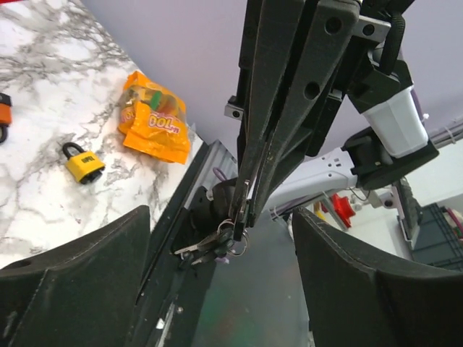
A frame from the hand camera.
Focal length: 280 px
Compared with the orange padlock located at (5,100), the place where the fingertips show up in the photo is lower.
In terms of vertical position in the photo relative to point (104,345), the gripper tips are further up.
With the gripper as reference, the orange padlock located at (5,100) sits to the left.
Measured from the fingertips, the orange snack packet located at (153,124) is 44.7cm away.
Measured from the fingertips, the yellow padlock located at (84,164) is 35.5cm away.
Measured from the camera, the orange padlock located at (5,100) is 38.1cm away.
